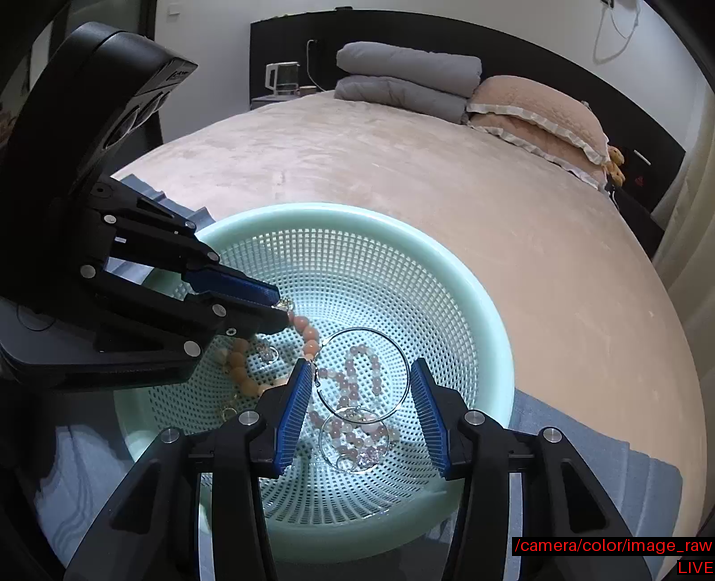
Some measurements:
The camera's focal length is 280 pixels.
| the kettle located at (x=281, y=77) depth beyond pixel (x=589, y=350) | 0.98 m. |
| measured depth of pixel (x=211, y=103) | 1.38 m. |
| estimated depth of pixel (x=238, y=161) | 0.43 m. |
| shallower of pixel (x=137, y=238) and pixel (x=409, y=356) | Pixel (x=137, y=238). |
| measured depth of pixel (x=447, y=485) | 0.09 m. |
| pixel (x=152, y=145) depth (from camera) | 1.17 m. |
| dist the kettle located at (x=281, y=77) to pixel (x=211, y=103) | 0.61 m. |
